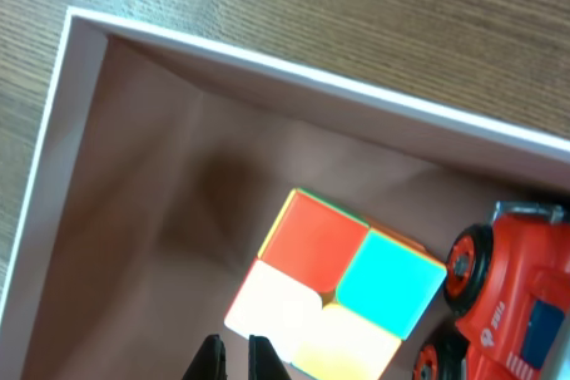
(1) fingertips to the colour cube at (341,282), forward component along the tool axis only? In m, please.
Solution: 0.029 metres
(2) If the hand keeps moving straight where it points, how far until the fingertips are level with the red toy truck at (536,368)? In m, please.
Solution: 0.007 metres
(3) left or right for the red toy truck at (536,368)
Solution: Right
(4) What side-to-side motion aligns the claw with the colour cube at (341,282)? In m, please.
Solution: Right 0.030 metres
